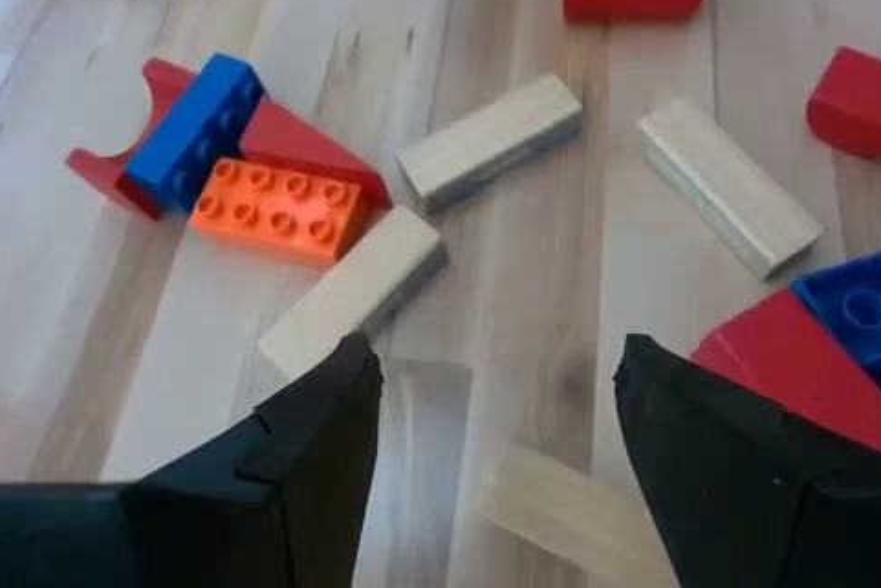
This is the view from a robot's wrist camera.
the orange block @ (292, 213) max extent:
2.6 inches
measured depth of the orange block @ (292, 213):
9.0 inches
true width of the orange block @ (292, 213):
1.3 inches
